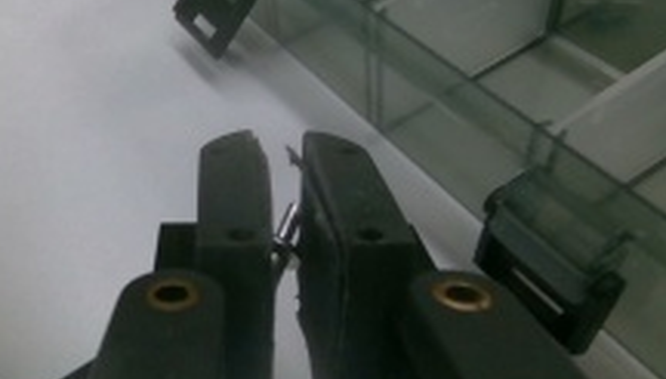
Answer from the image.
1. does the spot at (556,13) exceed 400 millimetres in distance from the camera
nope
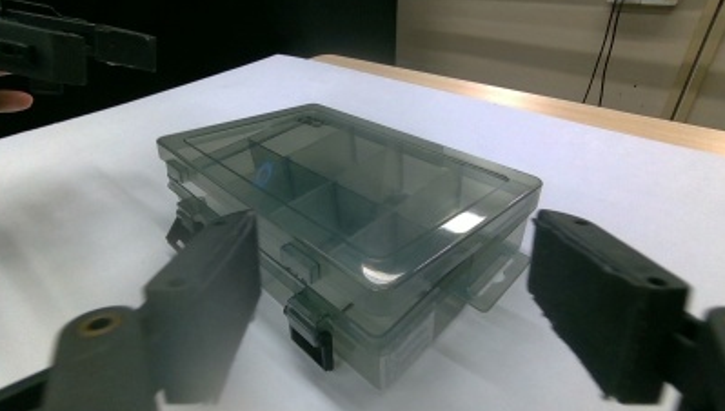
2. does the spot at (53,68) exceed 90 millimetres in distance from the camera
yep
